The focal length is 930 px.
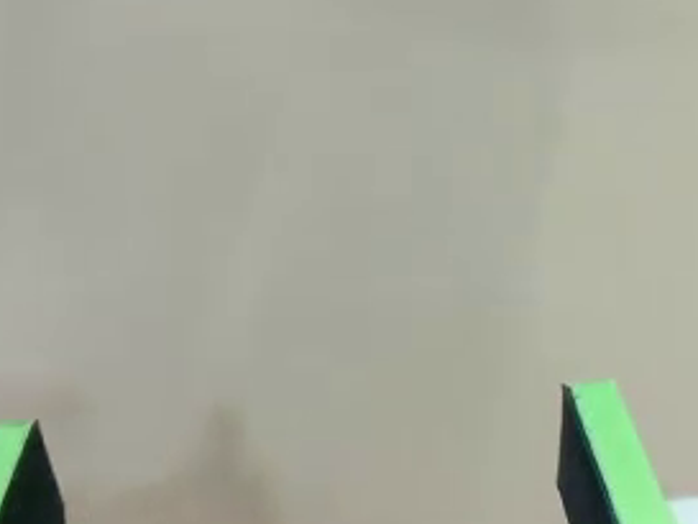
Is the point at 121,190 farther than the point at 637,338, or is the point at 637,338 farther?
the point at 637,338

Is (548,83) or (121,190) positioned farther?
(548,83)

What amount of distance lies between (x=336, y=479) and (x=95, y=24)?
0.234 metres

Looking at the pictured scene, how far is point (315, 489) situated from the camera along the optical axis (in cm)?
40.2

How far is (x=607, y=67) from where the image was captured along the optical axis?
18.50 inches

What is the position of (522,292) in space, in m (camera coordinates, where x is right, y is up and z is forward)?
(0.083, -0.015, 0.438)

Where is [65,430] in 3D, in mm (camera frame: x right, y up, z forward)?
(-120, -74, 380)

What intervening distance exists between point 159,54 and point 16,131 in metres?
0.075

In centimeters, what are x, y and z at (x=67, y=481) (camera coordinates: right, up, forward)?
(-11.8, -9.5, 37.7)

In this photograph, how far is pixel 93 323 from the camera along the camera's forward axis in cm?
39.0

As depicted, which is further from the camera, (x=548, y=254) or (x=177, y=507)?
(x=548, y=254)

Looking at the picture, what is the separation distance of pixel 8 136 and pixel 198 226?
0.310 ft

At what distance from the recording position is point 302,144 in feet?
1.392

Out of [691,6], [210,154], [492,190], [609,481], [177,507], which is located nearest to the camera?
[609,481]

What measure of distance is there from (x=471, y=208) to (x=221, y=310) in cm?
12.8

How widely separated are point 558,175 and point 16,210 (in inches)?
10.19

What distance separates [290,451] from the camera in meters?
0.402

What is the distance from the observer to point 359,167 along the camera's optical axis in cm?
42.9

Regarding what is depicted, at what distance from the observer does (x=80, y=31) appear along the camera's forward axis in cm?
40.7

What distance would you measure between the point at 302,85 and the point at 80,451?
0.637 ft

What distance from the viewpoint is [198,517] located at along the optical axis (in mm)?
388

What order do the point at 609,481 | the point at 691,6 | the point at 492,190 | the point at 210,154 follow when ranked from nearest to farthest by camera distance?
the point at 609,481 < the point at 210,154 < the point at 492,190 < the point at 691,6

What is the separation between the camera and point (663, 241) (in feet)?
1.516
